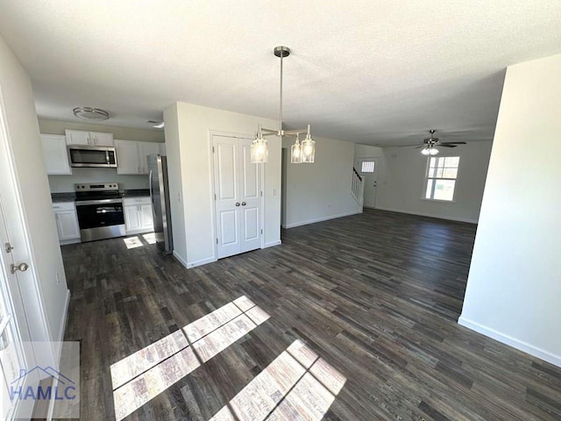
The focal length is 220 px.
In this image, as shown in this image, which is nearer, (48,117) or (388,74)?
(388,74)

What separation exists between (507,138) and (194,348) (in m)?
3.36

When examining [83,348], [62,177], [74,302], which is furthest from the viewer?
[62,177]

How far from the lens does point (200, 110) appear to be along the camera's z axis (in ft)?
10.8

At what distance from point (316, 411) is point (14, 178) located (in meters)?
2.61

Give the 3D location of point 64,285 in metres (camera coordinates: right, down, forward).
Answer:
(-2.49, 0.87, 2.58)

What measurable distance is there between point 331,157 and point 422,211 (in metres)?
4.01

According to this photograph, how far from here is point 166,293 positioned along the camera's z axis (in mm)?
2861

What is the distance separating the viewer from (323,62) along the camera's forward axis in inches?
75.5

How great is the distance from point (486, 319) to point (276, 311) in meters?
2.13

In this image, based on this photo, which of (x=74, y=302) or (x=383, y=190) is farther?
(x=383, y=190)

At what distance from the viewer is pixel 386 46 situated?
5.40 ft

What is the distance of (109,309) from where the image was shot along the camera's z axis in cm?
253

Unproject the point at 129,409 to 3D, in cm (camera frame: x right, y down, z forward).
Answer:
(-100, 132, 148)

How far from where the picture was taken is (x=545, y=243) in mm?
1877

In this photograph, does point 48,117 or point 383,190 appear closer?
point 48,117

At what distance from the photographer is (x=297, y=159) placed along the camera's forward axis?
208cm

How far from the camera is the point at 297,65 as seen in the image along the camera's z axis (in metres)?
1.97

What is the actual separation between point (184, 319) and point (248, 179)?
7.99ft

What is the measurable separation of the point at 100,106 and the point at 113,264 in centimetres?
246

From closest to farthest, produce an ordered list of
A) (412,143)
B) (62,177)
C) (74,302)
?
1. (74,302)
2. (62,177)
3. (412,143)

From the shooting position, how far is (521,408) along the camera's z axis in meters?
1.55

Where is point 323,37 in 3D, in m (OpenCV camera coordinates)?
(0.30, -1.20, 1.55)
